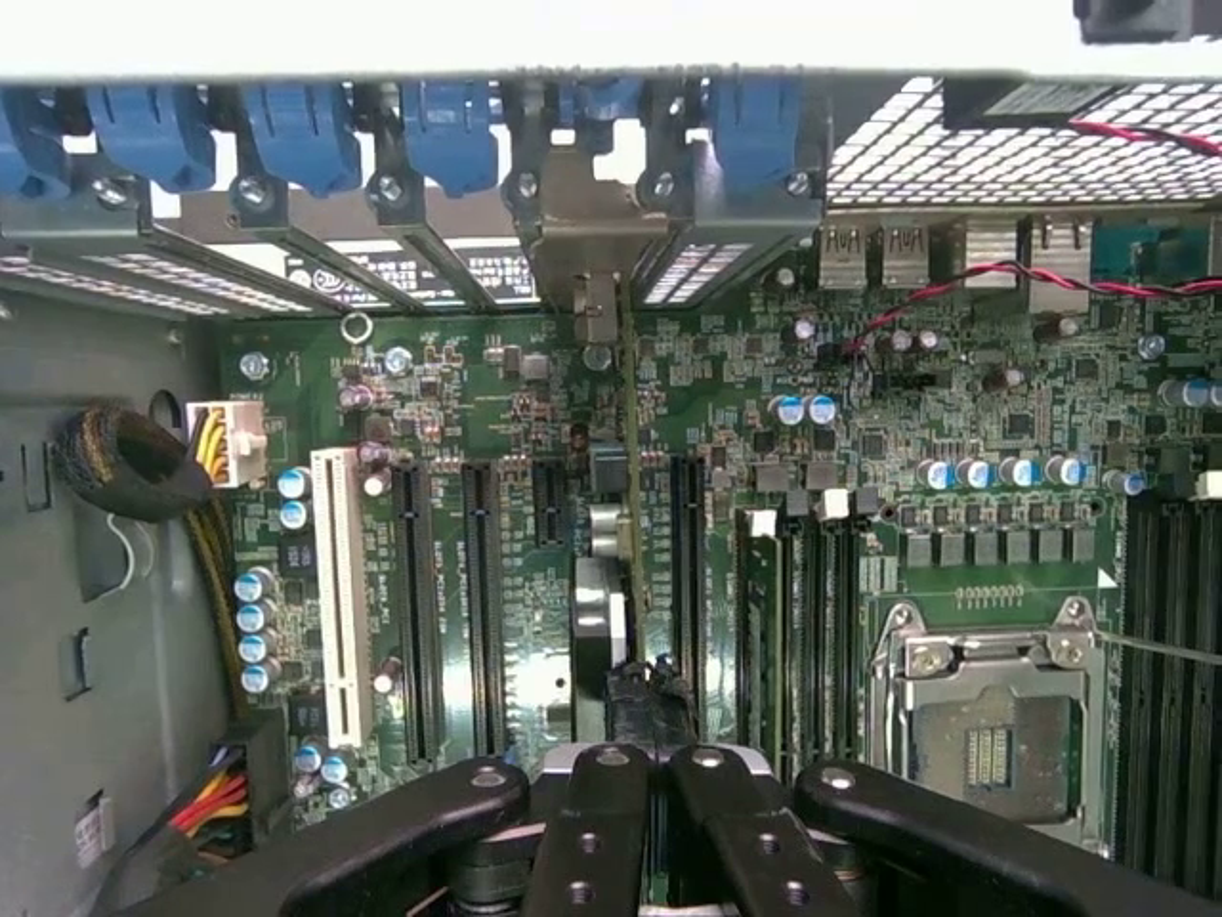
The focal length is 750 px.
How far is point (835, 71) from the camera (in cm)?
7.3
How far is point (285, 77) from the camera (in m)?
0.072
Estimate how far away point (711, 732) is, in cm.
23.2
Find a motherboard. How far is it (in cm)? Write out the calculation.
Position in the image: (860, 524)
Endpoints: (234, 523), (1129, 557)
Size in the image = sqrt((1129 - 234)^2 + (557 - 523)^2) = 896 px
Physical size: about 27.5 cm
Depth = focal length * physical size / size in the image = 750 * 27.5 / 896 = 23.0 cm
